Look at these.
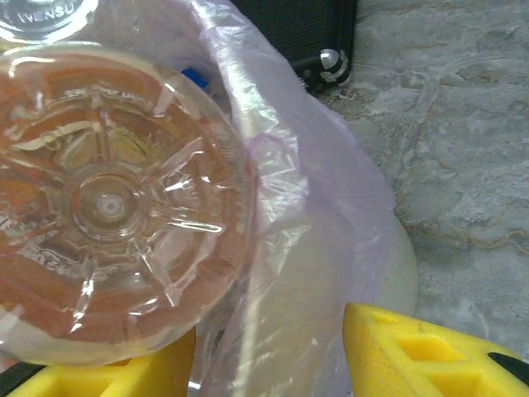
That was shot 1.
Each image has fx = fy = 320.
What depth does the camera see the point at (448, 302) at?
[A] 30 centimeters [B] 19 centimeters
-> [A] 30 centimeters
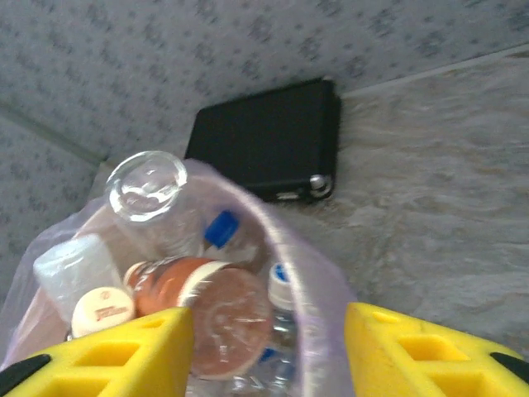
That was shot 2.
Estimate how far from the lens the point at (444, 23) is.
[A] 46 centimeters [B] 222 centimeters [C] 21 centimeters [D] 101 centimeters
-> [A] 46 centimeters
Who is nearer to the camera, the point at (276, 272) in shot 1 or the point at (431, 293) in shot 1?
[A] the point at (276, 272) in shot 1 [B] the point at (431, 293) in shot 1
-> [A] the point at (276, 272) in shot 1
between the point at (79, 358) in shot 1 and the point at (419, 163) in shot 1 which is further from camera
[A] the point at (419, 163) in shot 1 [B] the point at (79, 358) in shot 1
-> [A] the point at (419, 163) in shot 1
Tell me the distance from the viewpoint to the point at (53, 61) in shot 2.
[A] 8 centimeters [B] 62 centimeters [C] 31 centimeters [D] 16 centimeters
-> [B] 62 centimeters
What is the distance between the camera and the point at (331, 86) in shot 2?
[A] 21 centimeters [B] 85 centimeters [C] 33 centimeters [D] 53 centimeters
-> [D] 53 centimeters
